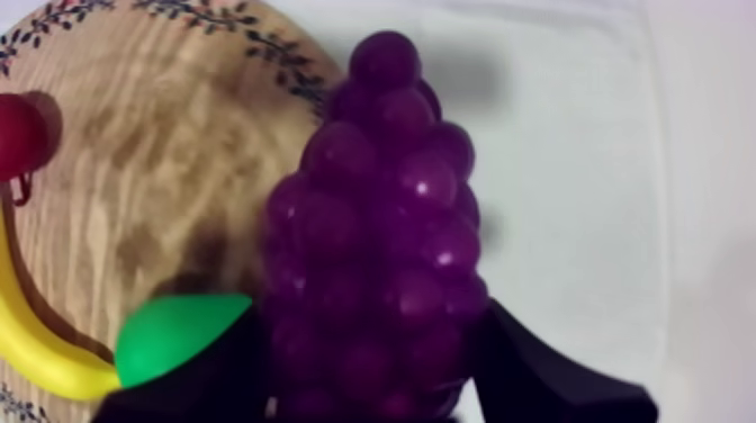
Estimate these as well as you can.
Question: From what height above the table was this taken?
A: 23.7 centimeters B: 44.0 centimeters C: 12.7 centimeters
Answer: A

